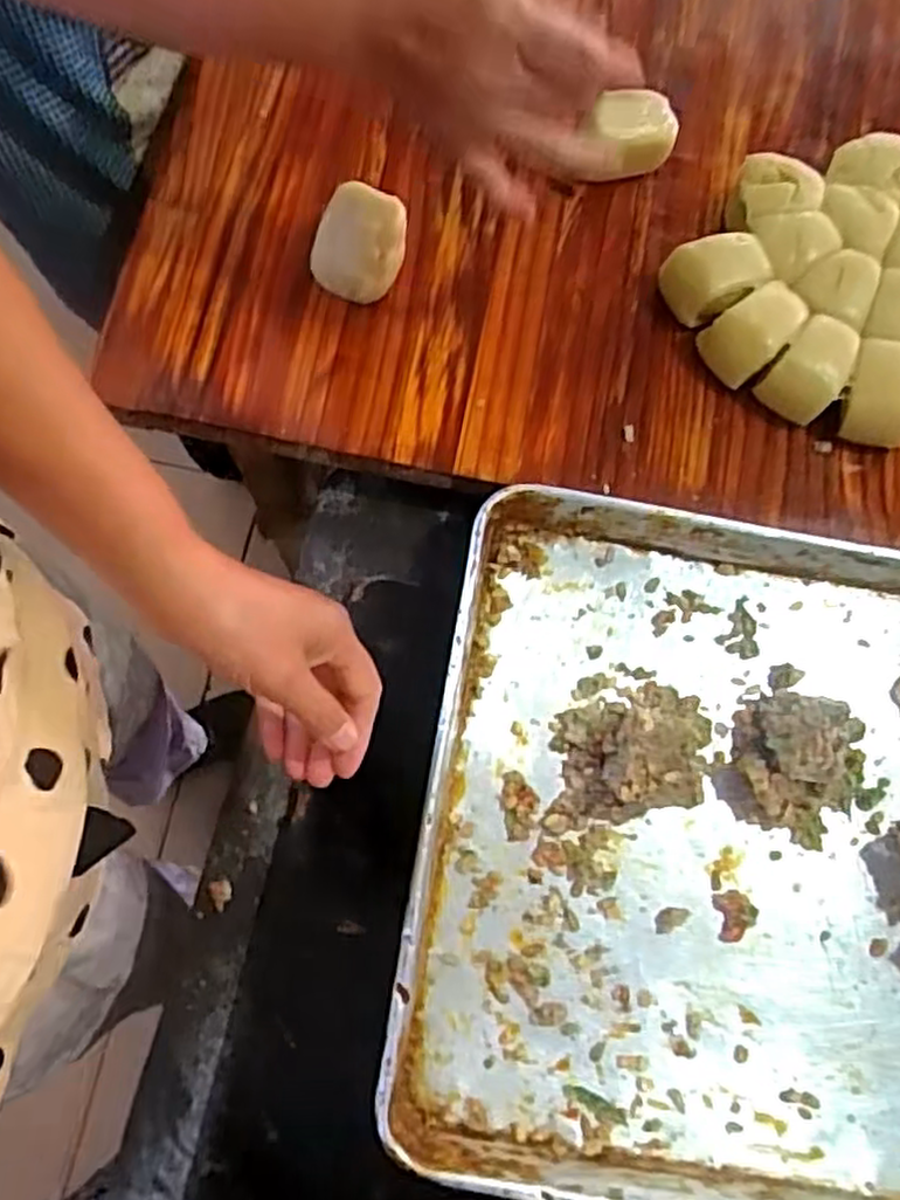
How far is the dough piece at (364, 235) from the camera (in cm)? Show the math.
Endpoints: (383, 191), (337, 298)
Actual span ≈ 7.9 cm
Span in pixels = sqrt((383 - 337)^2 + (298 - 191)^2) = 116 px
Focal length ≈ 840 px
Distance from the camera = focal length * actual span / span in pixels = 840 * 7.9 / 116 = 57.2 cm
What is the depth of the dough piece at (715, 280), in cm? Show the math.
Endpoints: (664, 303), (758, 241)
Actual span ≈ 7.9 cm
Span in pixels = sqrt((758 - 664)^2 + (303 - 241)^2) = 113 px
Distance from the camera = focal length * actual span / span in pixels = 840 * 7.9 / 113 = 58.7 cm
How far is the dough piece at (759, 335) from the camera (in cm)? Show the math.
Endpoints: (709, 369), (796, 294)
Actual span ≈ 7.8 cm
Span in pixels = sqrt((796 - 709)^2 + (369 - 294)^2) = 115 px
Distance from the camera = focal length * actual span / span in pixels = 840 * 7.8 / 115 = 57.0 cm
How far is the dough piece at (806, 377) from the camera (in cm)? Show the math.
Endpoints: (849, 327), (777, 415)
Actual span ≈ 7.7 cm
Span in pixels = sqrt((849 - 777)^2 + (415 - 327)^2) = 114 px
Distance from the camera = focal length * actual span / span in pixels = 840 * 7.7 / 114 = 56.7 cm
